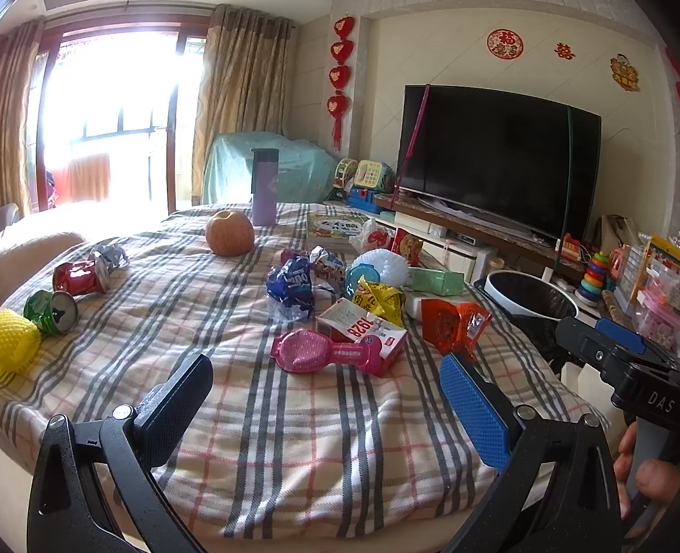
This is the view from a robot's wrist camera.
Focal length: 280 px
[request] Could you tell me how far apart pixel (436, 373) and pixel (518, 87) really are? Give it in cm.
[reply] Around 175.3 cm.
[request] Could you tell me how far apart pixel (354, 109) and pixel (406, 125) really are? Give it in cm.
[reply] Around 59.7 cm.
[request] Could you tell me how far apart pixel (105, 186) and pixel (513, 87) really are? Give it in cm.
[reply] Around 425.0 cm.
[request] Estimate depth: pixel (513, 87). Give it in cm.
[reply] Around 109.8 cm.
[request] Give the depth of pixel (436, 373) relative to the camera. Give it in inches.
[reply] Around 10.1 in.
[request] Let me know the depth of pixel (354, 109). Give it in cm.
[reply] Around 188.4 cm.
